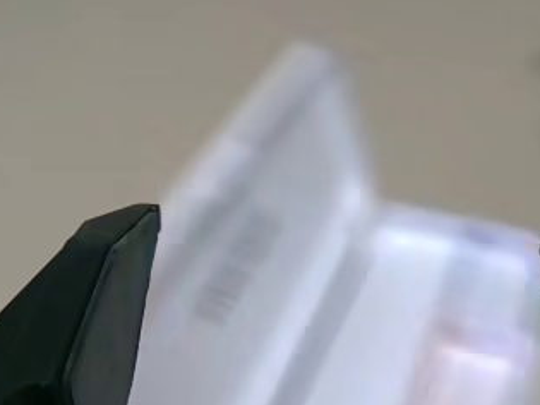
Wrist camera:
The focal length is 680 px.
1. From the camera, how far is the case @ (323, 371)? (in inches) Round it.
Around 10 in.
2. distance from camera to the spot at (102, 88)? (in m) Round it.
I'd estimate 0.47 m.
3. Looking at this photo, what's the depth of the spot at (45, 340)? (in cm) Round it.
Roughly 8 cm.
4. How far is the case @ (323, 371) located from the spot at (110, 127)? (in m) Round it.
The distance is about 0.23 m.
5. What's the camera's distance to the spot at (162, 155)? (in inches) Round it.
16 in.
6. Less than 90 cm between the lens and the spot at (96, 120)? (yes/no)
Yes.
